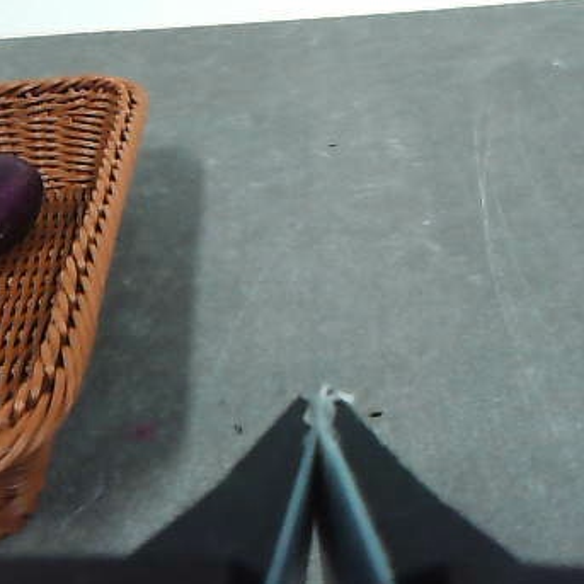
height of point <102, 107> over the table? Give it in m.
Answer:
Its height is 0.05 m.
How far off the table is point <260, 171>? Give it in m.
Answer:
Its height is 0.00 m.
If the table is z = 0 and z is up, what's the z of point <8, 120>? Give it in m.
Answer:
Its height is 0.05 m.
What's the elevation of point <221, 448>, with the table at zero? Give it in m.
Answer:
It's 0.00 m up.
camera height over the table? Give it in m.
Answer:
It's 0.22 m up.
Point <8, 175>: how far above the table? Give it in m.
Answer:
Its height is 0.05 m.
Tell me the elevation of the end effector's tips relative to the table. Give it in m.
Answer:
The tips are 0.12 m up.
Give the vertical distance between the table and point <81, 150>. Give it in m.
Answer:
Its height is 0.03 m.
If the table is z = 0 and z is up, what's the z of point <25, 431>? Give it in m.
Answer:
It's 0.06 m up.
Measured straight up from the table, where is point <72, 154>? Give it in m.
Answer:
Its height is 0.03 m.
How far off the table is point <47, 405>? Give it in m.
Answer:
Its height is 0.06 m.
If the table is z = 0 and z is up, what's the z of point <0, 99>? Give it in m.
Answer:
It's 0.06 m up.
